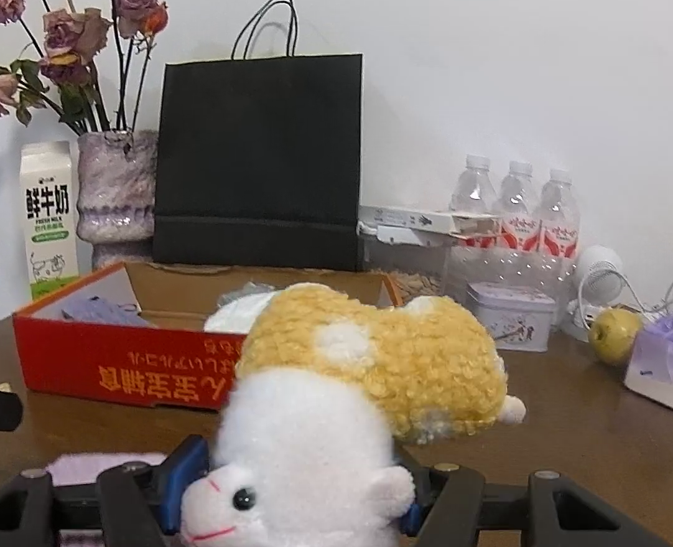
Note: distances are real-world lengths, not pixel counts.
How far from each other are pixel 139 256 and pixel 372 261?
0.992 feet

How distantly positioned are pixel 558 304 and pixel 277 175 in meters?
0.409

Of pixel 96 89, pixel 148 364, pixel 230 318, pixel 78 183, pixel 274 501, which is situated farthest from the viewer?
pixel 78 183

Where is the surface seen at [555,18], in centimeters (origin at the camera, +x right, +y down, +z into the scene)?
(32.7, -38.4, 55.3)

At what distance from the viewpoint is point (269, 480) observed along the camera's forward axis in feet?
0.314

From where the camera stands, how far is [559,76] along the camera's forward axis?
0.572 m

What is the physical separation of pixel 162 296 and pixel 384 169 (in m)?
0.338

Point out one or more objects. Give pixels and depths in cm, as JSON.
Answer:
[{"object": "pear", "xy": [613, 335], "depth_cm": 46.2}, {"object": "tin", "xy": [511, 316], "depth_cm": 51.0}]

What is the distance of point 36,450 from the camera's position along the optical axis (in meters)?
0.252

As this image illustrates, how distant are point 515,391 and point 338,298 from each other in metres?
0.324

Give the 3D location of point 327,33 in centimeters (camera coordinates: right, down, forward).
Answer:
(-0.5, -33.9, 58.9)

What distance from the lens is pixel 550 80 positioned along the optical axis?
57.5cm

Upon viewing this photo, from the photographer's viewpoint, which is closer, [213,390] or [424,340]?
[424,340]

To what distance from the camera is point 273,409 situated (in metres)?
0.114

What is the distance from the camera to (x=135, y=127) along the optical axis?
0.634 meters

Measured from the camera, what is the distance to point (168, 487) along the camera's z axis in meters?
0.088

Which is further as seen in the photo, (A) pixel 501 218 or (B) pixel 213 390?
(A) pixel 501 218

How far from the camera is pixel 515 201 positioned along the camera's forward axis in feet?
1.957
